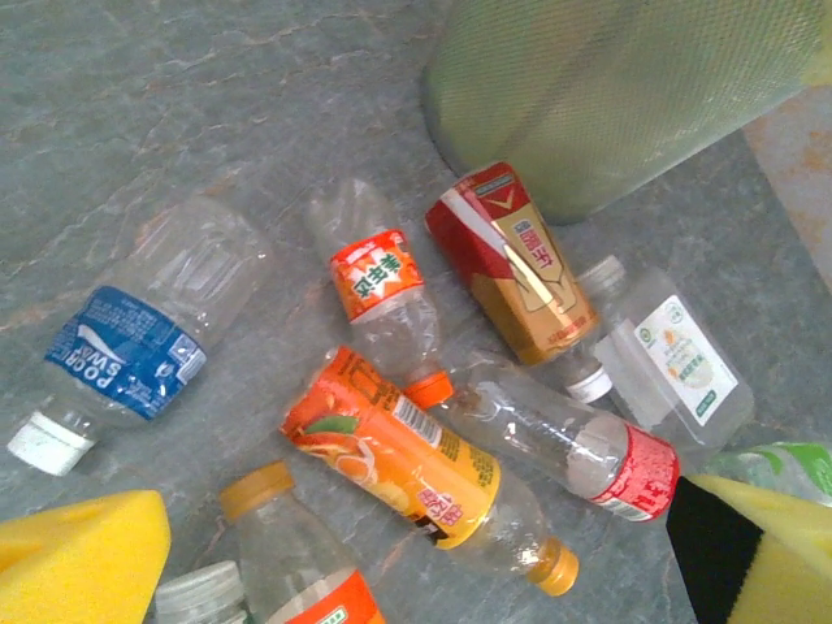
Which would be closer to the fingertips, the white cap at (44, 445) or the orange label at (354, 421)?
The orange label
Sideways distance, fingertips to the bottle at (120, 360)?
14.4 centimeters to the left
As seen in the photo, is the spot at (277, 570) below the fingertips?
Yes
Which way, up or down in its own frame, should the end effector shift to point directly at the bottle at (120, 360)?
Down
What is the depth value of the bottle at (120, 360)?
24.6 centimeters
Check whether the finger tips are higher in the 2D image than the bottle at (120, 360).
No
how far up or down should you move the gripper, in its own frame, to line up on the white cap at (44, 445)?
8.9 centimeters down
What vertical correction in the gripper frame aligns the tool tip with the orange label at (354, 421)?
10.2 centimeters down
